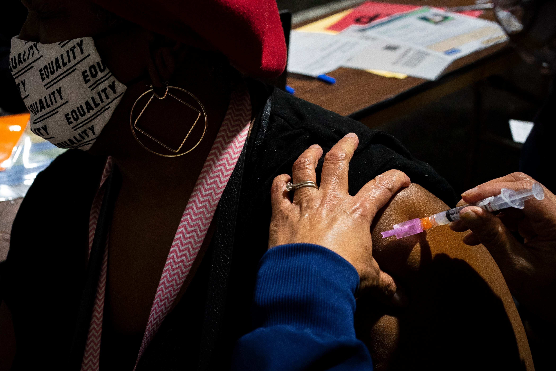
Query: Looking at the picture, what's the actual width of the gold hoop earring at pixel column 154, row 139? (in cm) Just the number.
Result: 6.4
Query: What is the longest measurement of the syringe at pixel column 454, row 213? (in cm) Just the number.
Result: 12.8
Query: What distance separates the gold hoop earring at pixel column 154, row 139 from the camera? (in cm) Just the number.
Result: 49.7
